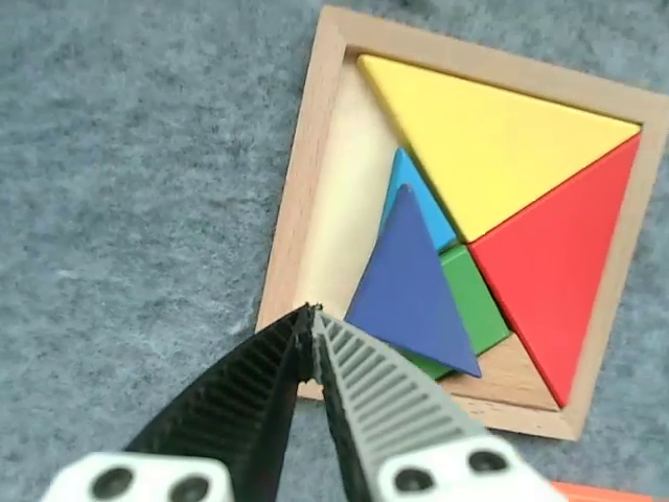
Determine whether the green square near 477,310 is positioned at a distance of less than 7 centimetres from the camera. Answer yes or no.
no
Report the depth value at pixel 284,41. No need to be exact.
Maybe 15 centimetres.
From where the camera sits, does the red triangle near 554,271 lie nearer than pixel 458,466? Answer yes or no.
no
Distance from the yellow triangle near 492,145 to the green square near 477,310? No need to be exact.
Best guess: 5 centimetres.
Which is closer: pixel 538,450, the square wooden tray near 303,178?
It looks like the square wooden tray near 303,178 is nearer.
